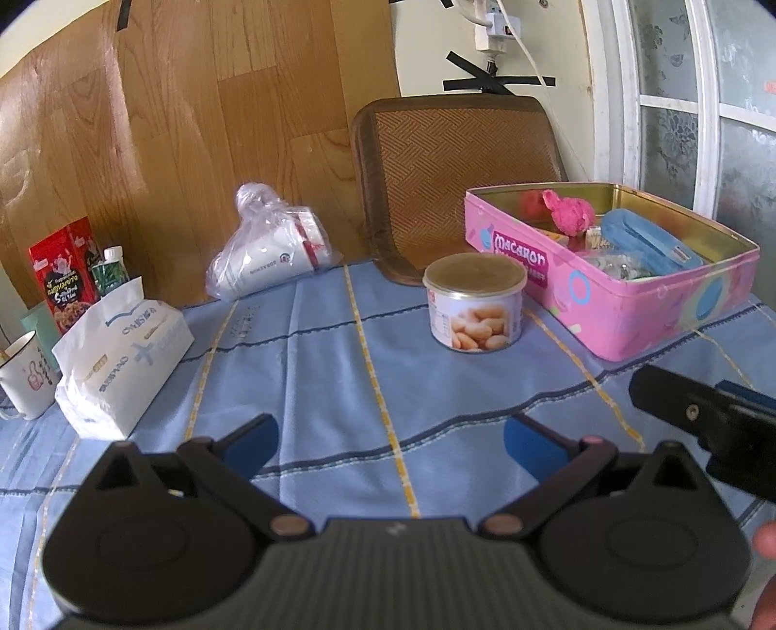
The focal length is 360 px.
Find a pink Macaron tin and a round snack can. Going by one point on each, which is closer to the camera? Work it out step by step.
Pink Macaron tin: at (626, 315), depth ≈ 22.7 cm
Round snack can: at (474, 303), depth ≈ 26.3 cm
Compare the depths: 22.7 < 26.3
Answer: pink Macaron tin
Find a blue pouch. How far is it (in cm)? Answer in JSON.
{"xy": [650, 243], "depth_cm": 31.4}
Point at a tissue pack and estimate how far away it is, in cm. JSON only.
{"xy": [121, 354], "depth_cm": 26.1}
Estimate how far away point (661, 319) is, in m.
0.239
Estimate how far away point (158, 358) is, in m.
0.296
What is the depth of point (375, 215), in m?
0.504
